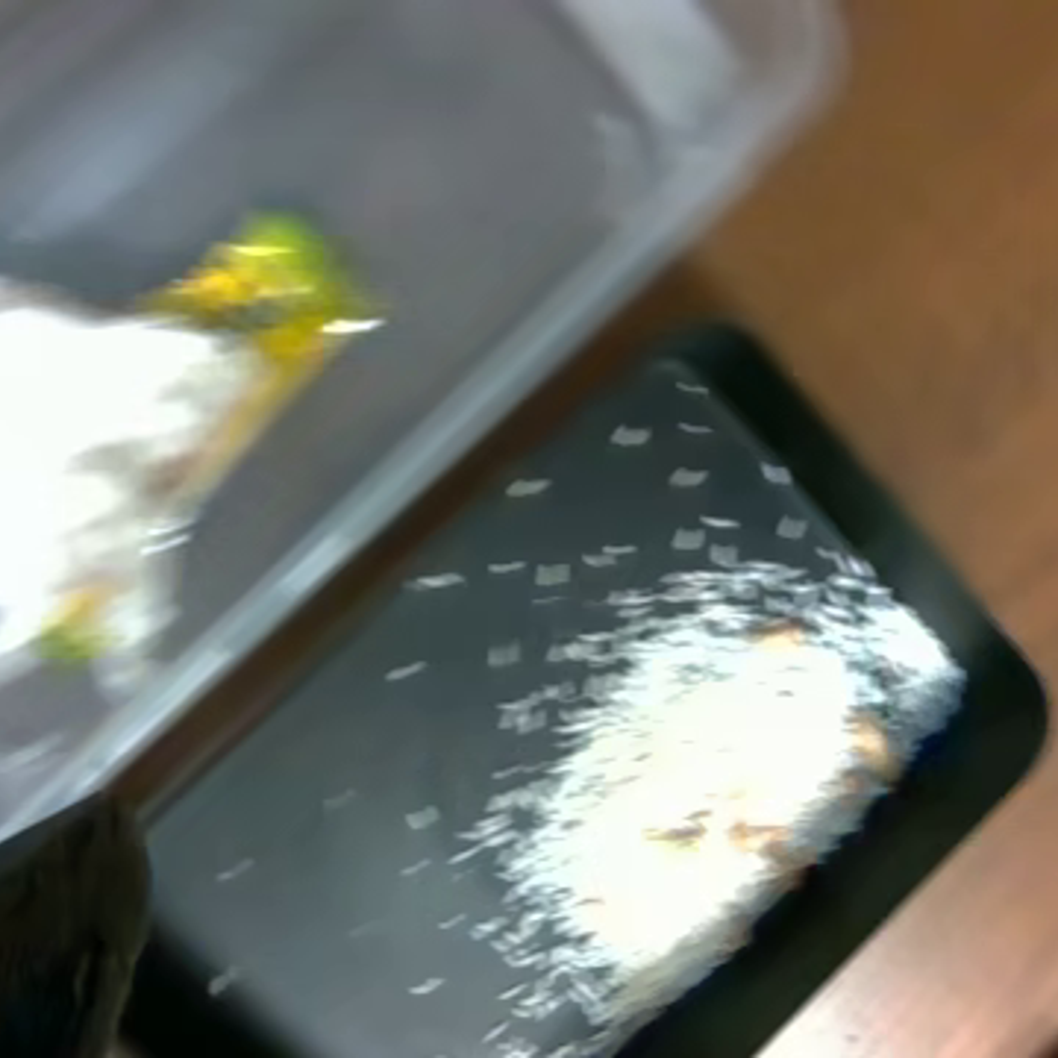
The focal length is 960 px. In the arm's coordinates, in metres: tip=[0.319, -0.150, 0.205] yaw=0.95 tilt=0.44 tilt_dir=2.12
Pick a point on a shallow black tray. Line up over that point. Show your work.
Shallow black tray: pixel (315, 936)
Spot straight below the gripper: (478, 614)
Gap right in the picture ~ -0.053 m
Gap up in the picture ~ -0.105 m
Picture right, in the arm's axes = (cos(yaw), sin(yaw)) = (cos(0.95), sin(0.95)) = (0.582, 0.813)
Picture up, in the arm's axes = (-sin(yaw), cos(yaw)) = (-0.813, 0.582)
Move = gap right * picture right + gap up * picture up = -0.053 * (0.582, 0.813) + (-0.105) * (-0.813, 0.582) = (0.055, -0.104) m
New position = tip + move = (0.319, -0.150) + (0.055, -0.104) = (0.374, -0.254) m
Length of the move = sqrt(0.055**2 + (-0.104)**2) = 0.118 m
Already lined up (within 0.02 m)? 0.118 >= 0.02, so no
